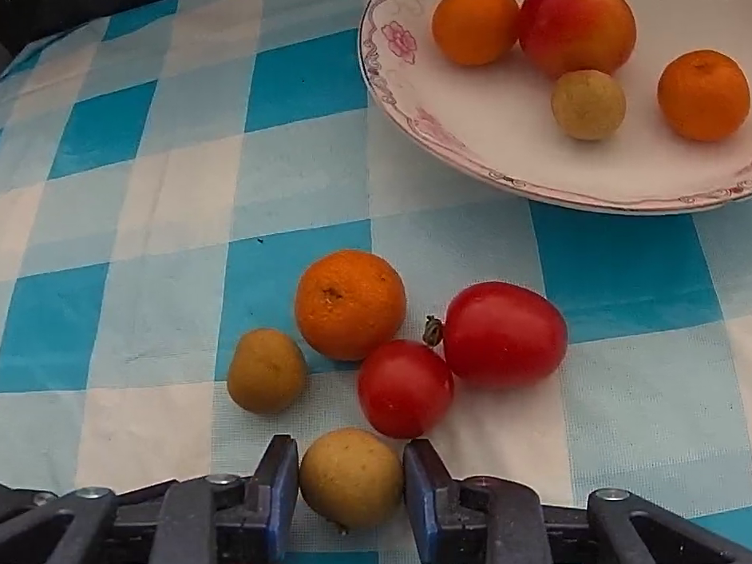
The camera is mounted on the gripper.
Operator: Is the longan to the left or right of the checked cloth @ [64, 271] in the image?
Robot: right
Operator: For the plate @ [599, 175], the stationary target, which direction must the checked cloth @ [64, 271] be moved horizontally in the image?
Robot: right
Operator: Which direction on screen, down or up, brings the longan to the plate @ [599, 175]?
Robot: up
Operator: i need to know: does the longan go farther from the camera or closer to the camera when it's moved to the checked cloth @ [64, 271]?
Robot: farther
Operator: Is the longan too big across to fit between gripper fingers set to 5 cm? (Y/N)
Robot: N
Operator: Should the longan go down or up in the frame in order to reach the checked cloth @ [64, 271]?
Robot: up
